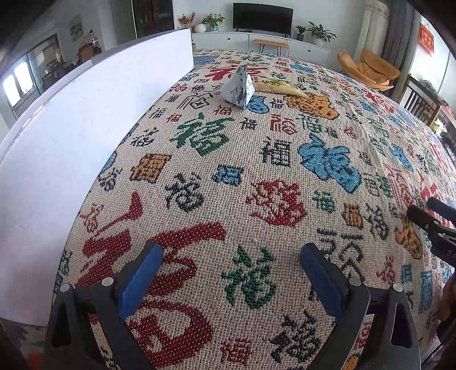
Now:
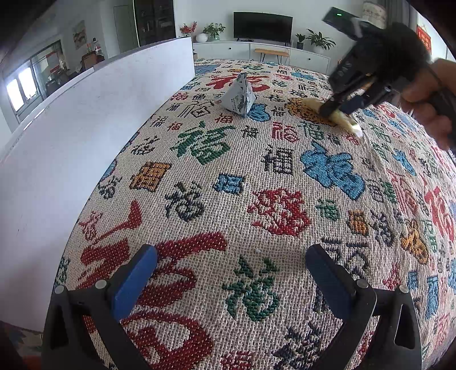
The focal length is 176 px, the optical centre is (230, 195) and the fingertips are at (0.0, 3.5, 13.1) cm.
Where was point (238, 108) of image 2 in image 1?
[237, 100]
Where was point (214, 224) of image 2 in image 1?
[214, 215]
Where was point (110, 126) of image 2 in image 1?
[108, 119]
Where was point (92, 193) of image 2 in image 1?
[93, 185]
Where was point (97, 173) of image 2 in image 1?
[97, 165]
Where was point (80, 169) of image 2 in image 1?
[81, 161]
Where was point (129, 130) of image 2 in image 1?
[128, 122]
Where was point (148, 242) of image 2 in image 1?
[149, 233]
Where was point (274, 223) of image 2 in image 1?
[271, 214]
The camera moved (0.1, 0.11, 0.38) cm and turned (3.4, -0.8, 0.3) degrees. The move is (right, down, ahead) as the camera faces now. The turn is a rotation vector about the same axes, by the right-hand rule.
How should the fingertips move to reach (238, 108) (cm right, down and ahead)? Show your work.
In image 1: (237, 100)
Lens distortion: too large to triangulate
Depth by eye ≈ 19.7 cm
Right of the camera ≈ 1.0 cm
Down from the camera ≈ -10.8 cm
Offset = (right, down, depth) - fingertips = (1.0, -10.8, 19.7) - (0.0, 3.5, 13.1) = (1.0, -14.3, 6.6) cm
Between the fingers? no
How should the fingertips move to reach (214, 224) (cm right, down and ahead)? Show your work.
In image 1: (214, 215)
Lens distortion: small
Corrected for the turn = (214, 215) rotated by (-3.4, 0.8, -0.3) degrees = (216, 226)
Shift in x = 216 - 214 = 2 px, too small to triangulate
Depth by eye ≈ 12.2 cm
Right of the camera = (x - centre x) * depth / focal length = (214 - 230) * 12.2 / 176 = -1.1 cm
Down from the camera = (y - centre y) * depth / focal length = (224 - 195) * 12.2 / 176 = 2.0 cm
Offset = (right, down, depth) - fingertips = (-1.1, 2.0, 12.2) - (0.0, 3.5, 13.1) = (-1.1, -1.5, -0.9) cm
Between the fingers? maybe
